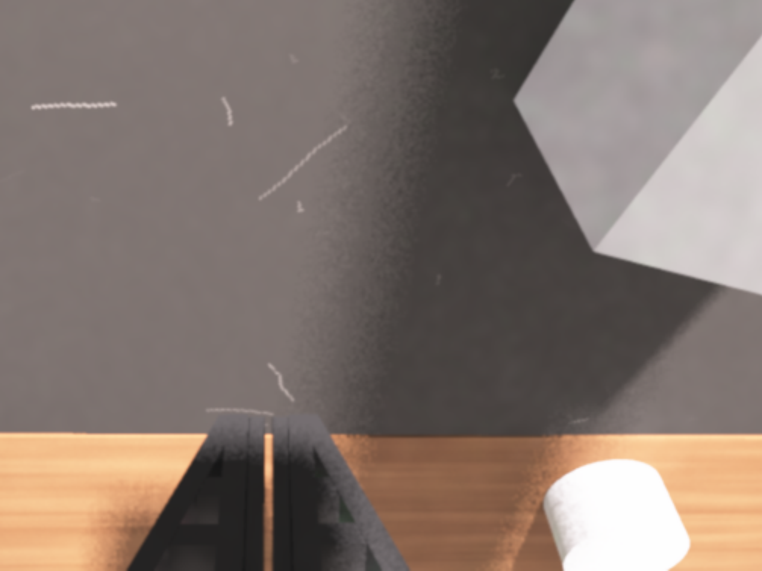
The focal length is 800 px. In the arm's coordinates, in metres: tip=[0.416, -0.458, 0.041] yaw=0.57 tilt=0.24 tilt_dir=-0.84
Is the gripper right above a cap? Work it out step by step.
Cap: at (614, 520)
Going straight down, the gripper lands at: (259, 235)
Offset right in the picture ≈ 0.078 m
Offset up in the picture ≈ -0.073 m
Picture right, in the arm's axes = (cos(yaw), sin(yaw)) = (cos(0.57), sin(0.57)) = (0.842, 0.540)
Picture up, in the arm's axes = (-sin(yaw), cos(yaw)) = (-0.540, 0.842)
Move = offset right × picture right + offset up × picture up = 0.078 × (0.842, 0.540) + (-0.073) × (-0.540, 0.842) = (0.105, -0.019) m
Goal = tip + move = (0.416, -0.458) + (0.105, -0.019) = (0.521, -0.477) m
Length of the move = √(0.105² + (-0.019)²) = 0.107 m
Lined up (within 0.02 m)? 0.107 ≥ 0.02, so no
